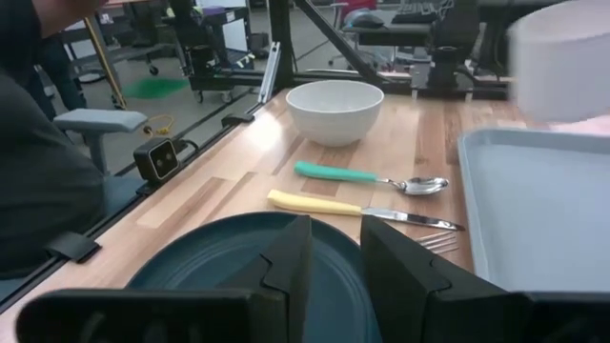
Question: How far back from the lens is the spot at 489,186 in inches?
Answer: 15.0 inches

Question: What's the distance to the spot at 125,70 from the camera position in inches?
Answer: 169.8 inches

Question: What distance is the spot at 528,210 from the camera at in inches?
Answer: 13.4 inches

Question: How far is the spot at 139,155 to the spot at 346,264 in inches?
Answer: 11.8 inches

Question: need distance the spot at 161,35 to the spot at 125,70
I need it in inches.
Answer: 46.3 inches

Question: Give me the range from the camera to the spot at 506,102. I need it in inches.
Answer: 24.5 inches

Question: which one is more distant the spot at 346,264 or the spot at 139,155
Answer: The spot at 139,155

